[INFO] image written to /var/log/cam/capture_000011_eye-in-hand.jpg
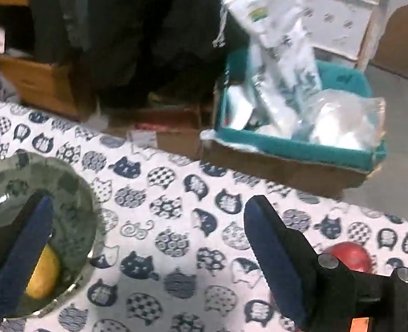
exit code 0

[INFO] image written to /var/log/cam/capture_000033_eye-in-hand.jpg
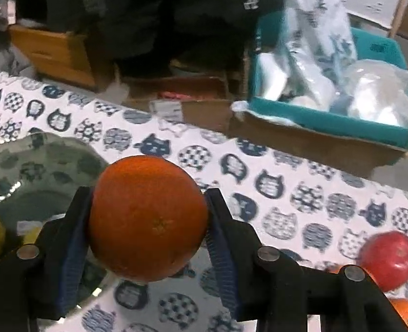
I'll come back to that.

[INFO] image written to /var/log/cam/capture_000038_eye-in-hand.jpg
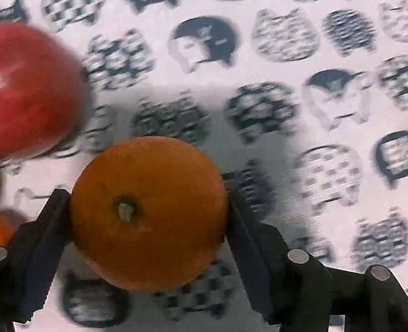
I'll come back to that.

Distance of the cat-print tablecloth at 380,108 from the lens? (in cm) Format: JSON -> {"answer_cm": 16.2}
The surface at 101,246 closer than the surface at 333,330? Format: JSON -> {"answer": true}
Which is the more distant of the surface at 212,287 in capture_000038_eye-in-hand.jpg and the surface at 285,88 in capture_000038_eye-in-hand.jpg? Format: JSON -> {"answer": "surface at 285,88 in capture_000038_eye-in-hand.jpg"}
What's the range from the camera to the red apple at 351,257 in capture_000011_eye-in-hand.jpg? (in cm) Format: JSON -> {"answer_cm": 32.1}
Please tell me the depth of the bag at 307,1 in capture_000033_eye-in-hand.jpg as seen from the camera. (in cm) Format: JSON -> {"answer_cm": 40.9}
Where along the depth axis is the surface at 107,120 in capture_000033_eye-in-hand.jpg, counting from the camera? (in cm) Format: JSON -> {"answer_cm": 39.1}
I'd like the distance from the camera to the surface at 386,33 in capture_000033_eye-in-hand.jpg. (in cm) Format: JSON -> {"answer_cm": 59.1}
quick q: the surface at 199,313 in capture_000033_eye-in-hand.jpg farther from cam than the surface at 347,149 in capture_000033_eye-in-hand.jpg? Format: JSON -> {"answer": false}
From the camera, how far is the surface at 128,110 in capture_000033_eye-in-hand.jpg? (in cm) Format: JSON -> {"answer_cm": 39.9}
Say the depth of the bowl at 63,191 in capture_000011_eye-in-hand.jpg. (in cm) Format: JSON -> {"answer_cm": 39.9}
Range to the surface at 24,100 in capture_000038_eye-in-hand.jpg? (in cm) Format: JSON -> {"answer_cm": 10.3}
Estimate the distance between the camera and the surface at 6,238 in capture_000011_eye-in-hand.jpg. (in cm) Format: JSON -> {"answer_cm": 7.4}
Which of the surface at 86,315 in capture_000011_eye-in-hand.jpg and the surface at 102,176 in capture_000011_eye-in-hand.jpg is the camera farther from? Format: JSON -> {"answer": "surface at 102,176 in capture_000011_eye-in-hand.jpg"}
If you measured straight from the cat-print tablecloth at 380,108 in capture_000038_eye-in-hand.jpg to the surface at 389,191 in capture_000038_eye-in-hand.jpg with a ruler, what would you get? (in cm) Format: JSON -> {"answer_cm": 5.0}
